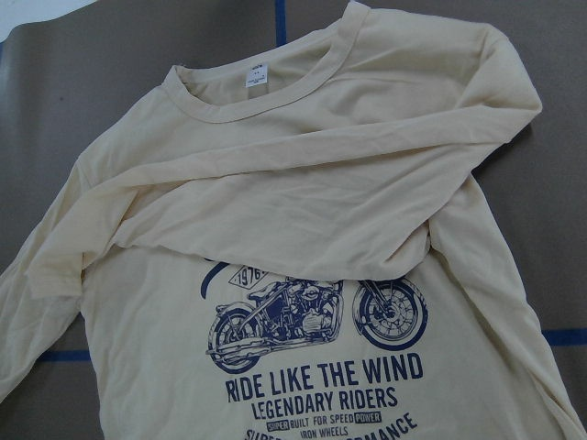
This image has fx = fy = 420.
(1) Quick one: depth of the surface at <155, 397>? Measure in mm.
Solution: Roughly 360 mm from the viewpoint.
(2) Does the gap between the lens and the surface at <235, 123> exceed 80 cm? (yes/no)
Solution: no
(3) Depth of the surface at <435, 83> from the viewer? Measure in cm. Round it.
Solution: I'd estimate 32 cm.
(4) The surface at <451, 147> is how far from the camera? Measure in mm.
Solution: Approximately 287 mm.
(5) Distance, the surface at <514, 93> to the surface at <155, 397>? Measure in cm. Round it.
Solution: My estimate is 36 cm.
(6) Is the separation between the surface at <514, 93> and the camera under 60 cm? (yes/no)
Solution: yes
